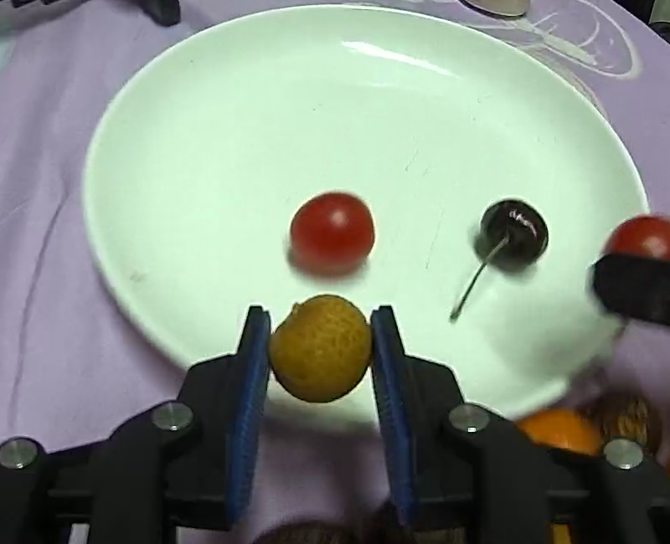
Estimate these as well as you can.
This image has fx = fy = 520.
The estimated depth of the spot at (482, 285) from the camera is 21.3 centimeters.
As the crow flies, the spot at (482, 285) to the spot at (357, 174) is 8.1 centimeters.
In this image, the depth of the spot at (313, 115) is roughly 26.7 centimeters.
